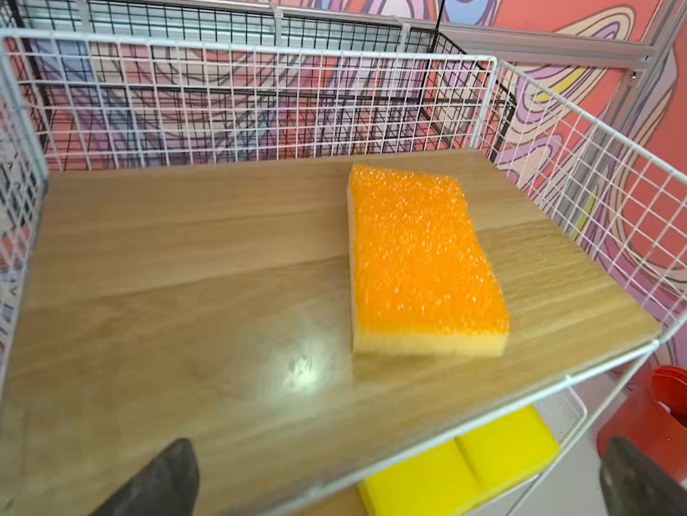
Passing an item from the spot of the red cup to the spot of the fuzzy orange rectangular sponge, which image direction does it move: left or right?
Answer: Left.
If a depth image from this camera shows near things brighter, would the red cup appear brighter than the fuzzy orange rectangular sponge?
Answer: No.
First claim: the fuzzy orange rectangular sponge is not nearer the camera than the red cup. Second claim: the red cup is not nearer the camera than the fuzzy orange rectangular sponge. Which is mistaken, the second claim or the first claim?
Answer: The first claim.
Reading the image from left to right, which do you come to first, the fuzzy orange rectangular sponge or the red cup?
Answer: The fuzzy orange rectangular sponge.
